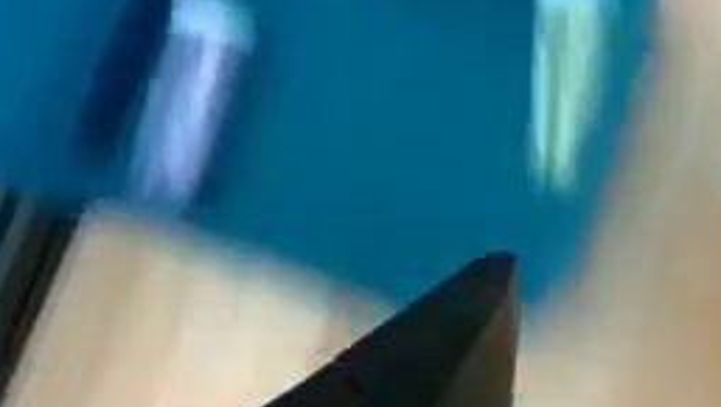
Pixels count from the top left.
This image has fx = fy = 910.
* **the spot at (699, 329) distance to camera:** 9.7 in
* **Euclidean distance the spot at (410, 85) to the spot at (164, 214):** 3.3 in
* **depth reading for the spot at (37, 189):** 10.7 in
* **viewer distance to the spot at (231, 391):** 12.1 in
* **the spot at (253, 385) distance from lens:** 12.0 in
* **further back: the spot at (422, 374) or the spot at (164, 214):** the spot at (164, 214)
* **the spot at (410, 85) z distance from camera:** 11.6 in
